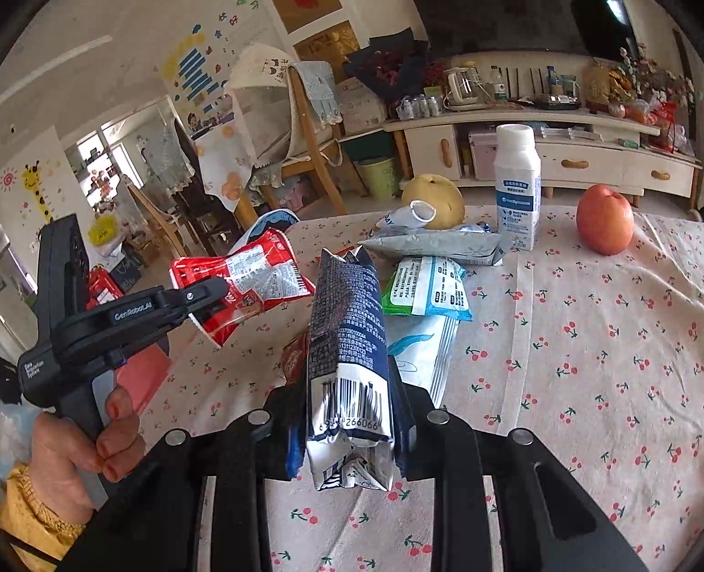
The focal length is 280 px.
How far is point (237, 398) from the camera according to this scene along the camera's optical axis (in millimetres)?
247

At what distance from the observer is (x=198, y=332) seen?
1.176ft

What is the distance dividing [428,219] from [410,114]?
113.9 centimetres

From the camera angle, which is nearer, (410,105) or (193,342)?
(193,342)

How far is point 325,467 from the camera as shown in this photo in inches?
3.01

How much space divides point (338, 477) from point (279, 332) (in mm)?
240

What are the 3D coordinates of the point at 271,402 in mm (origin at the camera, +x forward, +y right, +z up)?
(85, -27, -38)

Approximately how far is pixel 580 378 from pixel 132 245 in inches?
144.77

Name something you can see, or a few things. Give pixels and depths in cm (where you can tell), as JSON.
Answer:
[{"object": "red apple", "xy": [603, 219]}, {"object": "white packet", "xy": [423, 351], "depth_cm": 20.3}, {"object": "white bottle", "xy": [517, 183], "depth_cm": 23.1}, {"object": "silver pouch", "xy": [433, 246], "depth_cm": 24.3}, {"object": "yellow pear", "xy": [435, 202], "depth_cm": 30.6}]

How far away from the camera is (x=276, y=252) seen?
0.244 metres

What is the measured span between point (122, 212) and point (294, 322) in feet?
11.610

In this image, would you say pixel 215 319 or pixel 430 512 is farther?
pixel 215 319

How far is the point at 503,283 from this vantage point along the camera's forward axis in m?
0.250

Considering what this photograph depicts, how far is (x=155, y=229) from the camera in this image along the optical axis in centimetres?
167.5

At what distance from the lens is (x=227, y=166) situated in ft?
3.972

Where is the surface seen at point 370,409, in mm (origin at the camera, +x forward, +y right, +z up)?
(76, 5, -36)

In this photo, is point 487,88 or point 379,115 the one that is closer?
point 487,88

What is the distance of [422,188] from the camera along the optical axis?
0.312m
